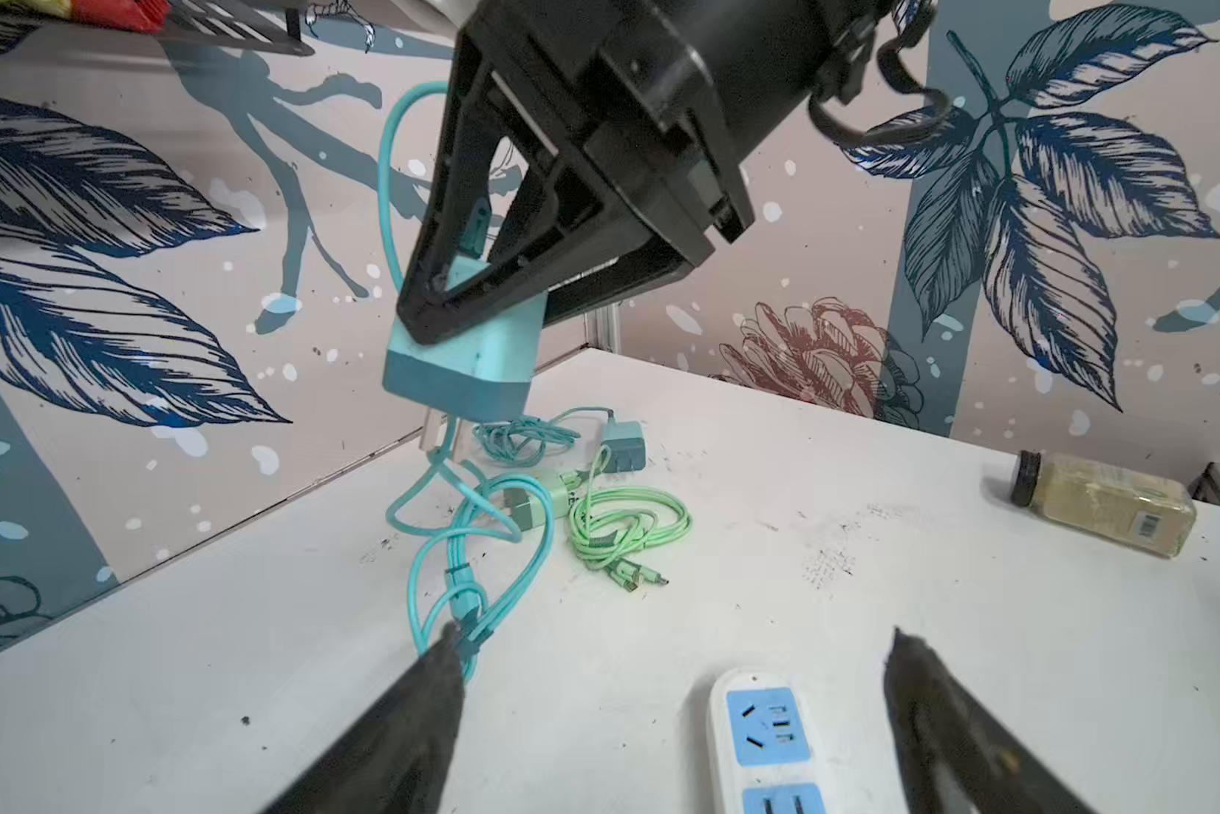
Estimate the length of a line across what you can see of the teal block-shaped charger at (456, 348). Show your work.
Actual span ≈ 4.4 cm
Edge pixels: (390, 338), (535, 361)
Span in pixels = √((535 - 390)² + (361 - 338)²) = 147 px
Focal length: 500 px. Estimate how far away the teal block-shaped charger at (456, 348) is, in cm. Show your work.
Depth = focal length × actual span / span in pixels = 500 × 4.4 / 147 = 15.0 cm
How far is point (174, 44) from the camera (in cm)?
36.5
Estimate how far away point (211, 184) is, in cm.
39.7
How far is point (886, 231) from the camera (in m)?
0.553
